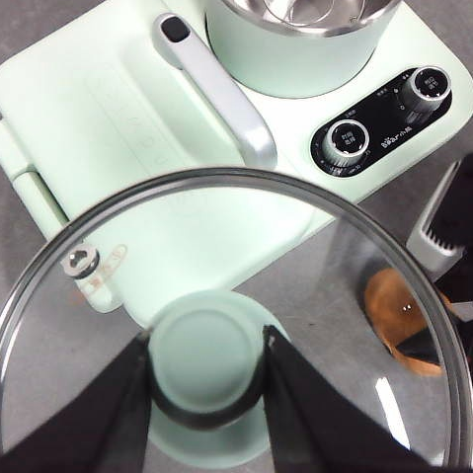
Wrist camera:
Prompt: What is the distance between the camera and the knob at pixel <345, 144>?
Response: 13.9 inches.

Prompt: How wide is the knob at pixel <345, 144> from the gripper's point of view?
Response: 1.3 inches.

